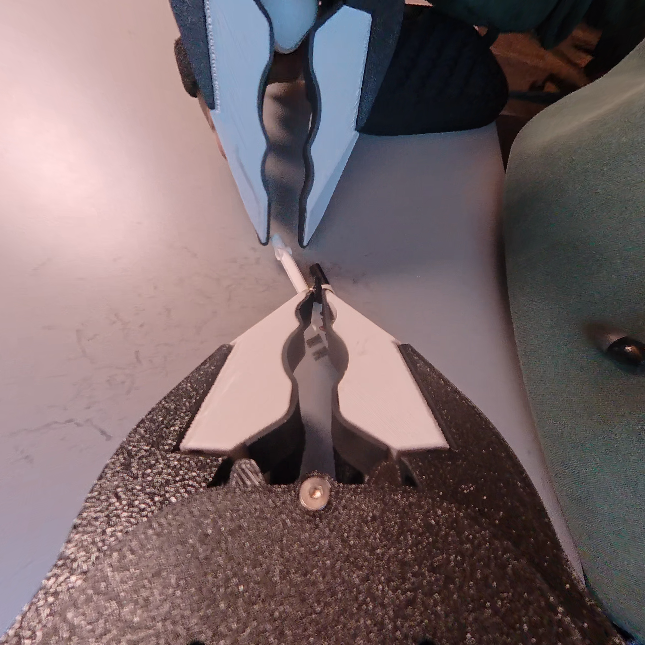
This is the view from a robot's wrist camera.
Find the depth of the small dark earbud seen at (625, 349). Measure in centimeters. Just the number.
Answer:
12.8
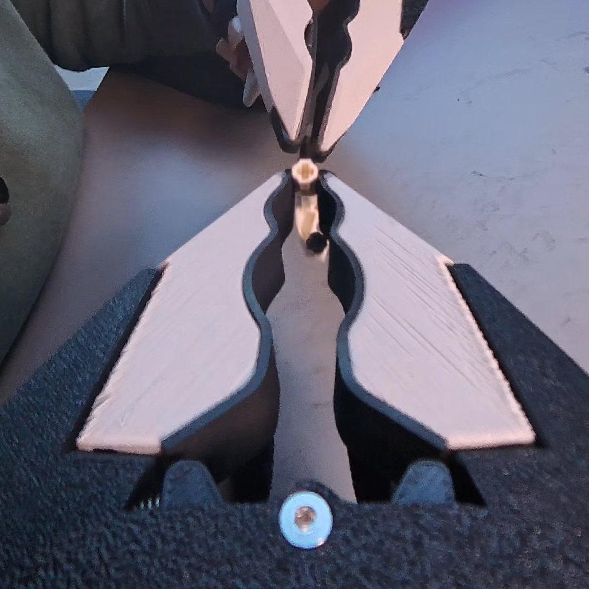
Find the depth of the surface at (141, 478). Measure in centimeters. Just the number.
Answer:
6.5
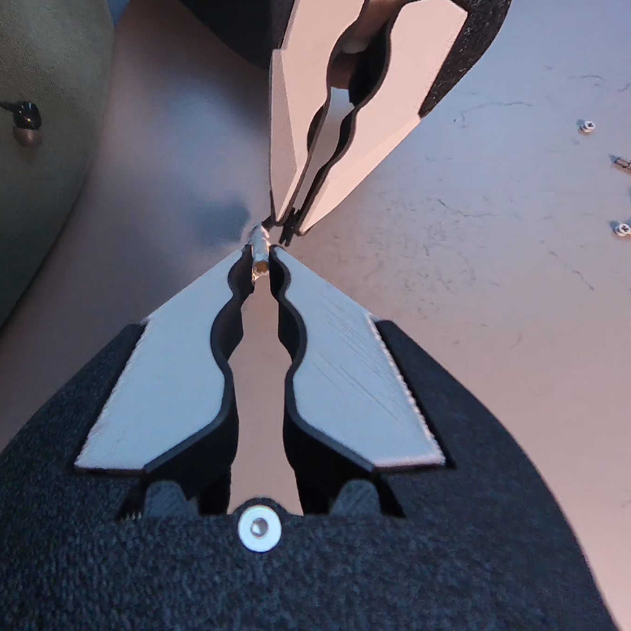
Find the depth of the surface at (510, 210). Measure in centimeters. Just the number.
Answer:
26.3
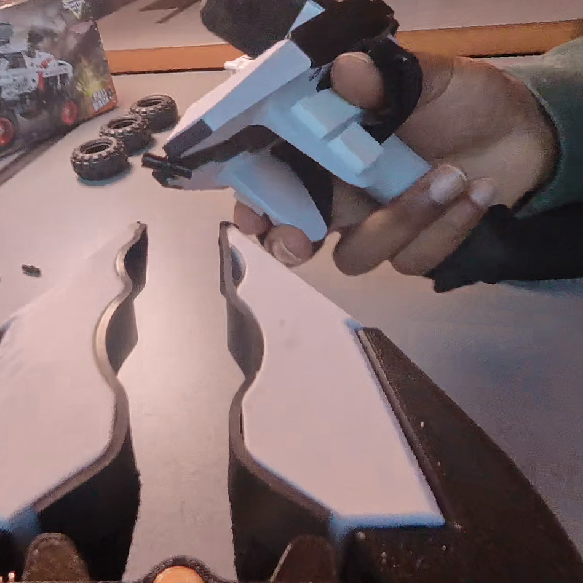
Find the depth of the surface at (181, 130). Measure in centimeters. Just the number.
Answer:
15.0
